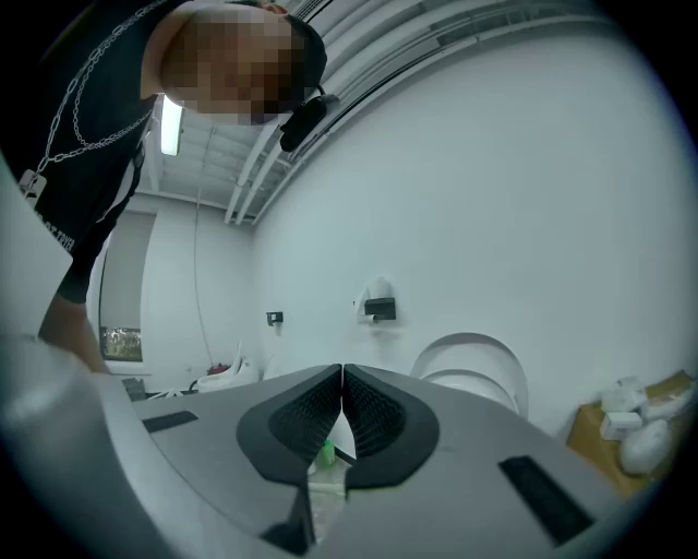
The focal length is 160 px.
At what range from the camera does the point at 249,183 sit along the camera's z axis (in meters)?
1.633

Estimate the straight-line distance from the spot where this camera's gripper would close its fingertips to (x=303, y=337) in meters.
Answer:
1.152

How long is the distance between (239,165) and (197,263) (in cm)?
135.3

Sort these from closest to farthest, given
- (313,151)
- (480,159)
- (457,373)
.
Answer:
(457,373) < (480,159) < (313,151)

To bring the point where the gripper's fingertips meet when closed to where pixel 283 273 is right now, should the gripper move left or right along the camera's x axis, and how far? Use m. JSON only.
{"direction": "left", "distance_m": 0.595}

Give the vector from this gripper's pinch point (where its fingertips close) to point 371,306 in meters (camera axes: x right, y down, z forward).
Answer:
(0.102, 0.061, 0.574)

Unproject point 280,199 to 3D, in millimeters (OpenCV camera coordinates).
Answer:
(-783, -923, 1732)

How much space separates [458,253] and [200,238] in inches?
109.76

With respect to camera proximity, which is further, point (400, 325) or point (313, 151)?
point (313, 151)

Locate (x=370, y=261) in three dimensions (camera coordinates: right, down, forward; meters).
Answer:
(0.108, -0.087, 0.817)

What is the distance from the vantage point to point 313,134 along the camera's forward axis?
3.931ft

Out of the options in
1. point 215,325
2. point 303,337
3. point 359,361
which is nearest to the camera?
point 359,361

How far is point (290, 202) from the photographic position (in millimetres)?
1538

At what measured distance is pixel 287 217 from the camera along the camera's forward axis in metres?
1.533

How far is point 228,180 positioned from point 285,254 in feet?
4.939

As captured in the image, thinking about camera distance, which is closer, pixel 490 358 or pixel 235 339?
pixel 490 358

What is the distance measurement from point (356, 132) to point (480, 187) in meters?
0.991

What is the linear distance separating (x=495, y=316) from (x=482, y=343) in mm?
159

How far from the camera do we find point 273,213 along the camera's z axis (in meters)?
1.832

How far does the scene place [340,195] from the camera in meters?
1.023

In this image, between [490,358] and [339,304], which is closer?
[490,358]

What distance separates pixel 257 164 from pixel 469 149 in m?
1.880

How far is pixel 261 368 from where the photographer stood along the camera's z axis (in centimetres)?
165.1

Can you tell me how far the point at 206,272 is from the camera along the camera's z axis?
1778 millimetres

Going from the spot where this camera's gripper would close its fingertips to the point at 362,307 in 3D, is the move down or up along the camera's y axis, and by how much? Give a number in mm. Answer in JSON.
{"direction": "down", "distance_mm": 70}

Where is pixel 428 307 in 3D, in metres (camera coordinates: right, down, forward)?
(0.308, 0.110, 0.600)

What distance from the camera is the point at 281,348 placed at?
4.474 feet
